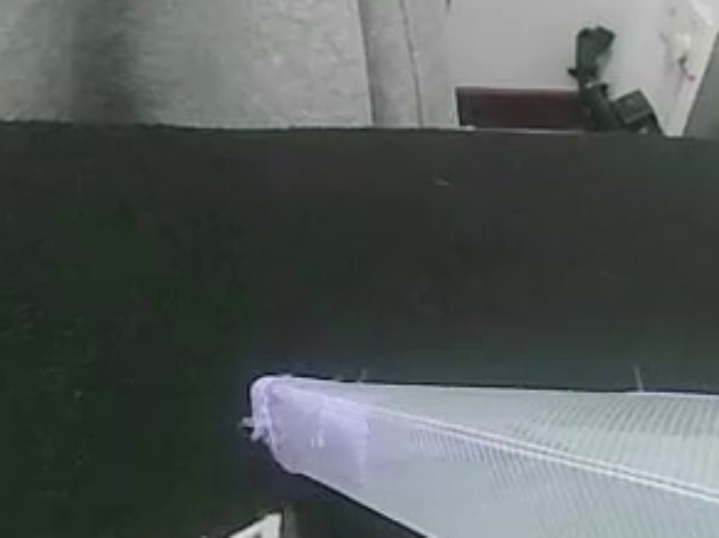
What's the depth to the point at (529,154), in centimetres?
44.8cm
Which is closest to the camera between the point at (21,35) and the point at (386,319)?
the point at (386,319)
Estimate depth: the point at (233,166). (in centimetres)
43.3cm
